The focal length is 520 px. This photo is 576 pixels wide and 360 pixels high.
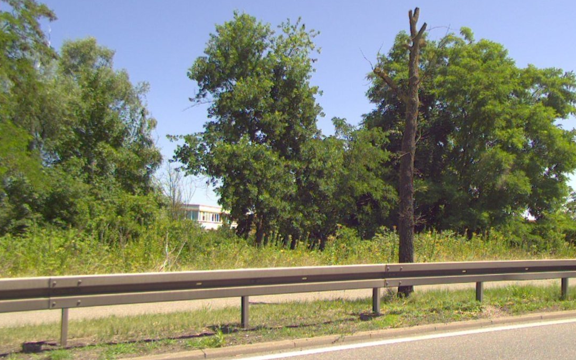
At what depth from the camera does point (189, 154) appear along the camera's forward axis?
19.4 meters

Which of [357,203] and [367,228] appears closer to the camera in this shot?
[367,228]

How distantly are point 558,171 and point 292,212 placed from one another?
43.5 feet

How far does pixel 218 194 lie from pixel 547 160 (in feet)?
50.9

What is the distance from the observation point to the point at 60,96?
24.4 m

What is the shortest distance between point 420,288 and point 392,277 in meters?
2.37

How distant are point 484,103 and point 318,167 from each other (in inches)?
310

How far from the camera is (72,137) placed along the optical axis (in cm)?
2221

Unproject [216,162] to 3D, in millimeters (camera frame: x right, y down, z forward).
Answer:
(-2521, -601, 18830)

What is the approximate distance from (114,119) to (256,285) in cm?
1864

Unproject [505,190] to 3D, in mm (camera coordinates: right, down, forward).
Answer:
(11250, 528, 26311)

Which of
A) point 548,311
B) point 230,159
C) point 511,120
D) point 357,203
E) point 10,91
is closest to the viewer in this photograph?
point 548,311

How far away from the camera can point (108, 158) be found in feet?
77.5

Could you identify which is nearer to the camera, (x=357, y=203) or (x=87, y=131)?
(x=87, y=131)

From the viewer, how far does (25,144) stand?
23.9 m

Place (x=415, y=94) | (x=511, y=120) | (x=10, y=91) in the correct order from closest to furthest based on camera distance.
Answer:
1. (x=415, y=94)
2. (x=10, y=91)
3. (x=511, y=120)

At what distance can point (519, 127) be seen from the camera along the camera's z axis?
22928mm

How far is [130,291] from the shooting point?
5391 mm

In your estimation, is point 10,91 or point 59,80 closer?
point 10,91

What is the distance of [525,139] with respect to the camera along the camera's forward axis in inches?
961

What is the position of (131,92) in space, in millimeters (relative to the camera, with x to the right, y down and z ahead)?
(-8337, -4456, 28831)

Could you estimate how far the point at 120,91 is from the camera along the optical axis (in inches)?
1108

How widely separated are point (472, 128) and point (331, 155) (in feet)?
25.6
